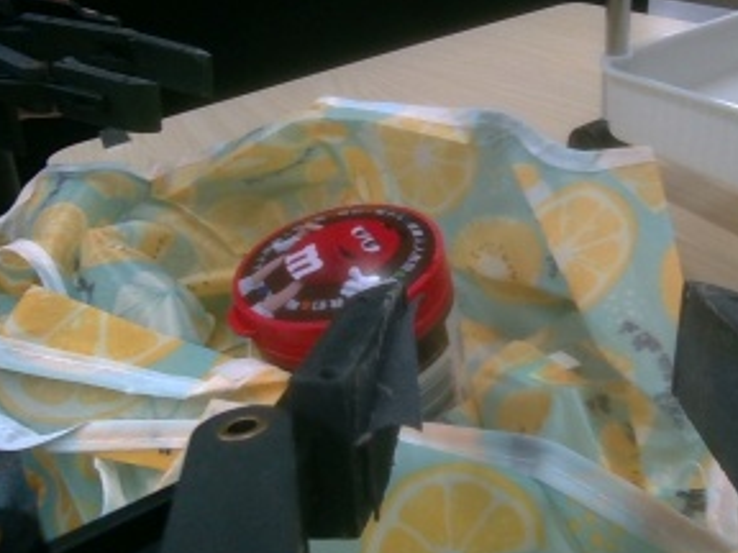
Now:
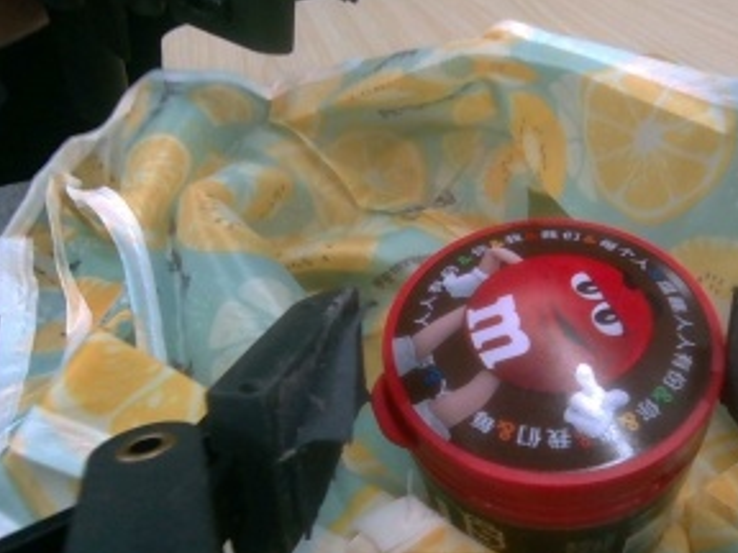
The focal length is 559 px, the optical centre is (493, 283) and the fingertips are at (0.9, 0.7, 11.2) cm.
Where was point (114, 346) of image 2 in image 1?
[45, 294]
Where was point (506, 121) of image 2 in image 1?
[346, 174]
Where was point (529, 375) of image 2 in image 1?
[321, 277]
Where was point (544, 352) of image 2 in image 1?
[331, 266]
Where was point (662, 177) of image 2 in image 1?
[438, 181]
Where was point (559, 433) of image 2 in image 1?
[337, 300]
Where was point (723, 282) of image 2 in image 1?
[496, 245]
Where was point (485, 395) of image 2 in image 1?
[294, 292]
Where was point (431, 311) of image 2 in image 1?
[263, 261]
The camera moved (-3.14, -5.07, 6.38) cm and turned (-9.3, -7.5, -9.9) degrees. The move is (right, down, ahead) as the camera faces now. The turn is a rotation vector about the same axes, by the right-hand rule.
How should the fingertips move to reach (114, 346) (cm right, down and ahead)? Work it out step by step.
Same point in image 1: (45, 294)
Lens distortion: small
Without the rotation = (45, 294) rotated by (9.3, 7.5, 9.9) degrees = (159, 140)
Parallax in y = 140 - 346 = -206 px
Pixels from centre = 140 - 283 = -143 px
Depth = (focal length × move down - pixels from centre × move ahead) / parallax = (559 × (-5.07) - (-143) × 6.38) / (-206) = (-2834.13 - (-912.34)) / (-206) = -1921.79 / (-206) = 9.3 cm
Right of the camera = (x - centre x) × depth / focal length = (114 - 493) × 9.3 / 559 = -6.3 cm
Down from the camera = (y - centre y) × depth / focal length = (346 - 283) × 9.3 / 559 = 1.0 cm
From the fingertips = (right, down, depth) - fingertips = (-6.3, 1.0, 9.3) - (0.9, 0.7, 11.2) = (-7.2, 0.3, -1.9) cm
Is that point where the fingertips would close? no
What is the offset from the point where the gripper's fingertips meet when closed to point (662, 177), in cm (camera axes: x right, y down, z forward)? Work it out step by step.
Same point in image 1: (438, 181)
Lens distortion: small
Without the rotation = (438, 181) rotated by (9.3, 7.5, 9.9) degrees = (538, 82)
Parallax in x = 538 - 662 = -124 px
Pixels from centre = 538 - 493 = 45 px
Depth = (focal length × move right - pixels from centre × move ahead) / parallax = (559 × (-3.14) - 45 × 6.38) / (-124) = (-1755.26 - 287.1) / (-124) = -2042.36 / (-124) = 16.5 cm
Right of the camera = (x - centre x) × depth / focal length = (662 - 493) × 16.5 / 559 = 5.0 cm
Down from the camera = (y - centre y) × depth / focal length = (177 - 283) × 16.5 / 559 = -3.1 cm
From the fingertips = (right, down, depth) - fingertips = (5.0, -3.1, 16.5) - (0.9, 0.7, 11.2) = (4.1, -3.8, 5.3) cm
Is that point where the fingertips would close? no
